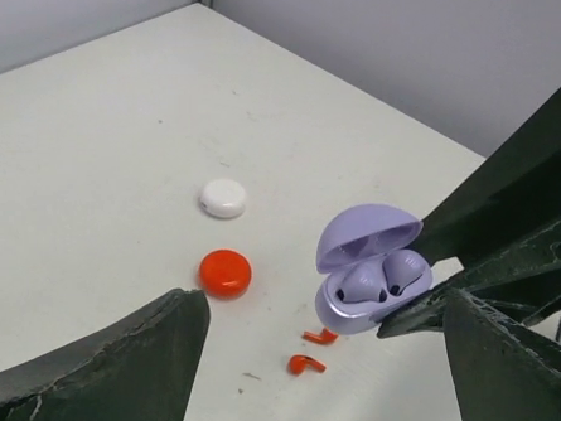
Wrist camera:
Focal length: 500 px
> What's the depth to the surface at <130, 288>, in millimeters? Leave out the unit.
451
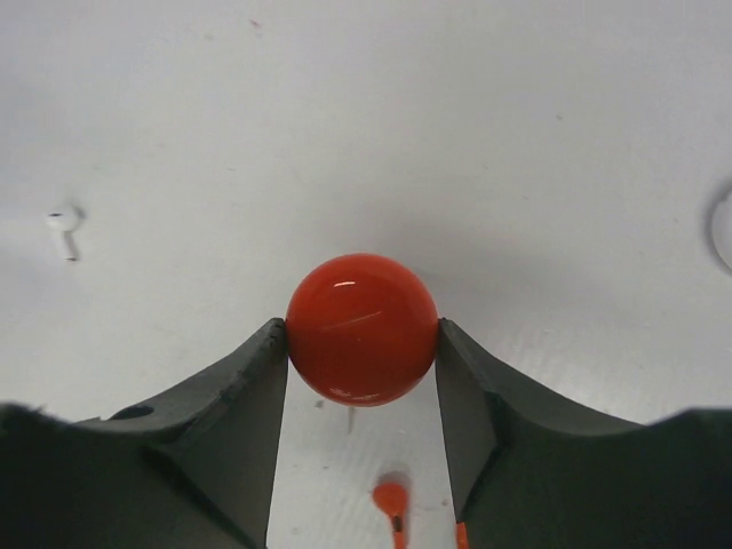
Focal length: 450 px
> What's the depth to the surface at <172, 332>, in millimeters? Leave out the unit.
233
